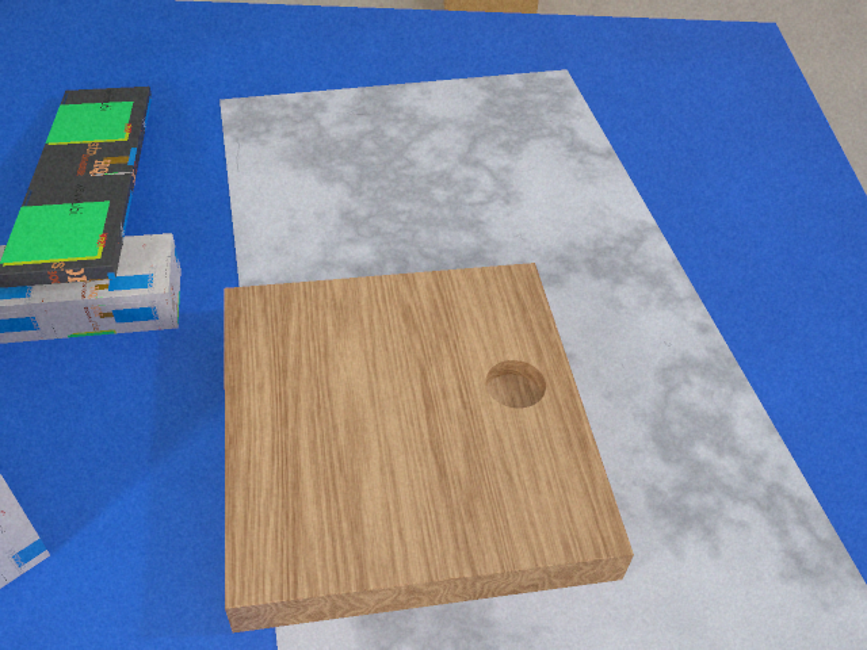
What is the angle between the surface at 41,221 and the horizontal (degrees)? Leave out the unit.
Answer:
9
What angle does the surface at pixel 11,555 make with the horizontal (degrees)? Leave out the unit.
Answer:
90
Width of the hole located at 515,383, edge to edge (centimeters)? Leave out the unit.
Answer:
2.7
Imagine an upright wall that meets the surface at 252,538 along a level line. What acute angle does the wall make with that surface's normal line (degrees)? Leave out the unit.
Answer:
0
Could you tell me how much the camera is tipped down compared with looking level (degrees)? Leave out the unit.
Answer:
48
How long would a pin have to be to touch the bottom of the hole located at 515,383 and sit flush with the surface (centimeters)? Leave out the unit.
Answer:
1.0
